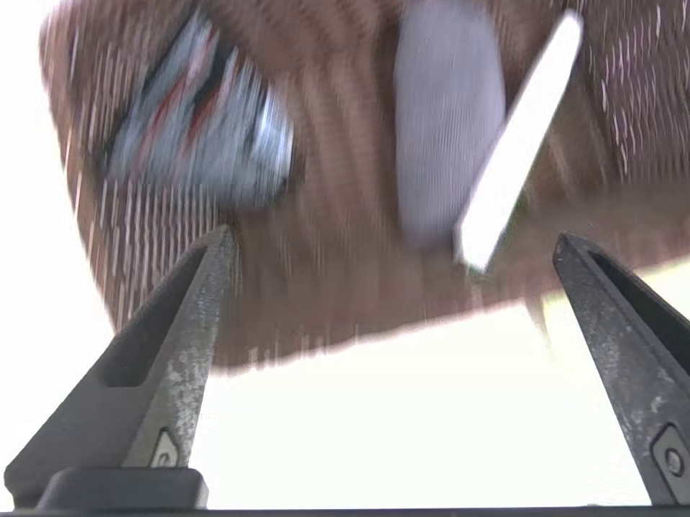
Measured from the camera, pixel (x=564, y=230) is 22.1 centimeters away.
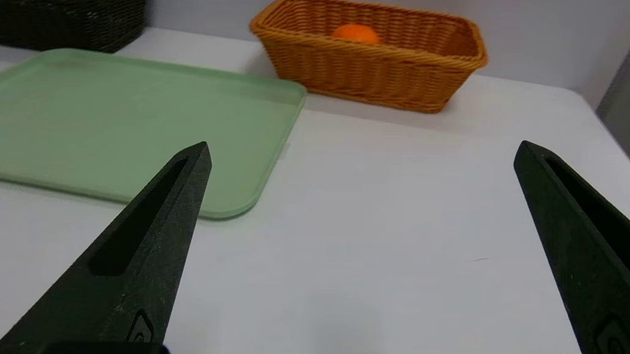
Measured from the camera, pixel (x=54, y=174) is 37.1 centimeters away.
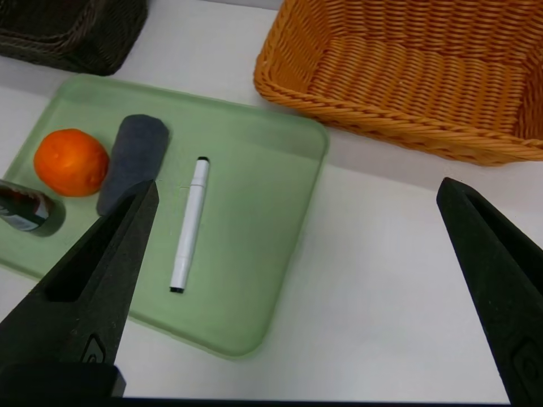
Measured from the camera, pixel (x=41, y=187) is 44.9 centimeters away.
